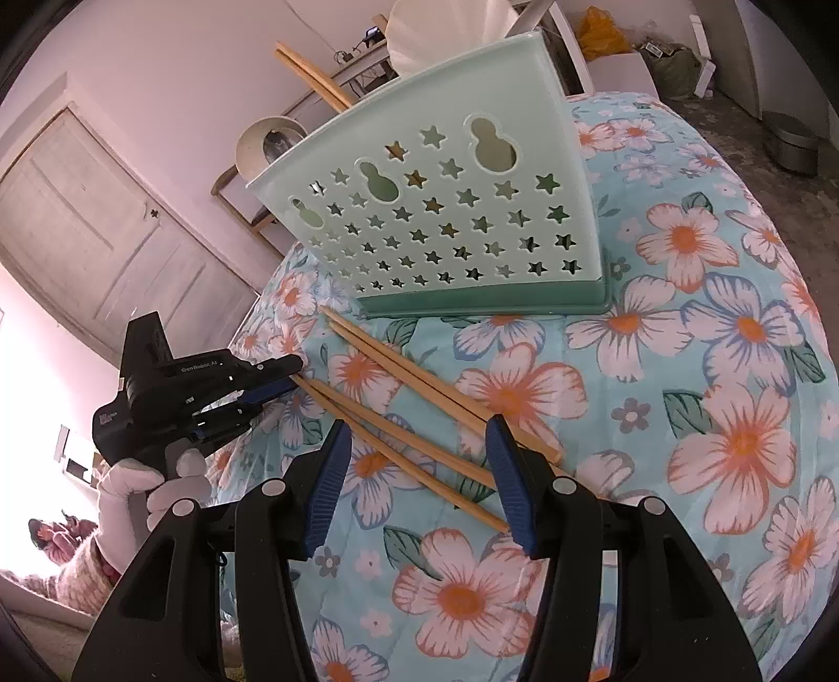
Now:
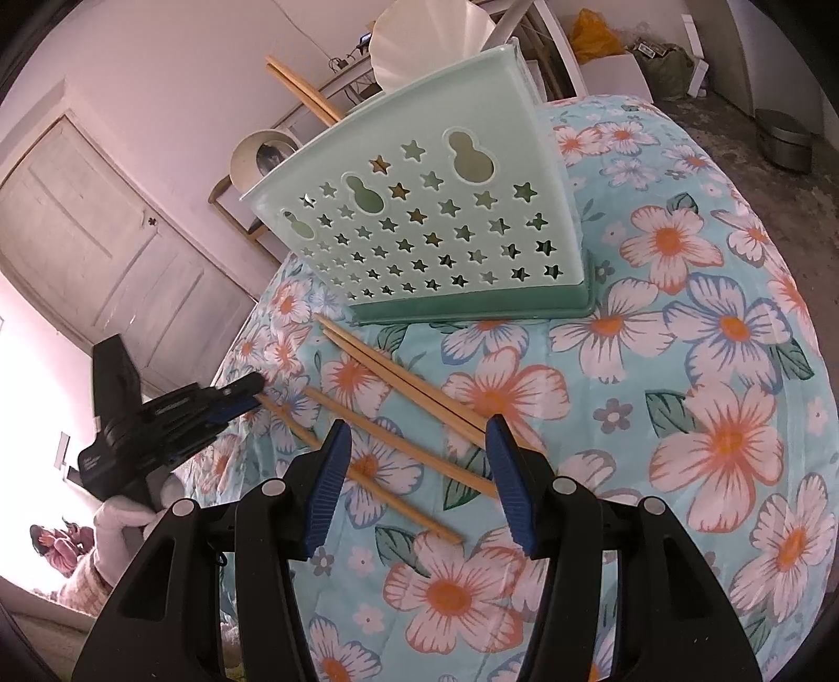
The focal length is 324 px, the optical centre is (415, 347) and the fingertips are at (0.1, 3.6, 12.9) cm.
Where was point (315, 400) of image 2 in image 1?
[323, 394]
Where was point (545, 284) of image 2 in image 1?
[562, 279]
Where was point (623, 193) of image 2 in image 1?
[637, 189]
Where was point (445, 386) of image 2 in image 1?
[458, 382]
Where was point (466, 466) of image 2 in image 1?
[482, 464]
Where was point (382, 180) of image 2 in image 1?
[398, 167]
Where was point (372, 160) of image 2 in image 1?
[388, 146]
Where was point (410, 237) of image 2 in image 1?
[425, 228]
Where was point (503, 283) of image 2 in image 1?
[519, 277]
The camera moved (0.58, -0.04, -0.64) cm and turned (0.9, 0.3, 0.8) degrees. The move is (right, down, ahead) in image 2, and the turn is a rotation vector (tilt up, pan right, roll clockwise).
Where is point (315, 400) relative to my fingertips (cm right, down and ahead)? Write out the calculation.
In image 1: (323, 394)
Lens distortion: small
With the camera's turn undone = (323, 394) rotated by (-0.9, -0.3, -0.8) degrees = (322, 401)
Shift in x = 322 - 315 = 7 px, too small to triangulate
Estimated depth ≈ 22.7 cm
Right of the camera ≈ -7.3 cm
Down from the camera ≈ 3.9 cm
From the fingertips = (right, down, depth) - fingertips = (-7.3, 3.9, 22.7) - (0.1, 3.6, 12.9) = (-7.4, 0.3, 9.8) cm
Would the fingertips close on that exact spot? no
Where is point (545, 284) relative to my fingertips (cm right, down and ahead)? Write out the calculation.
In image 1: (562, 279)
Lens distortion: too large to triangulate
Estimated depth ≈ 15.8 cm
Right of the camera ≈ 6.9 cm
Down from the camera ≈ -3.3 cm
From the fingertips = (right, down, depth) - fingertips = (6.9, -3.3, 15.8) - (0.1, 3.6, 12.9) = (6.8, -6.9, 2.9) cm
Would the fingertips close on that exact spot? no
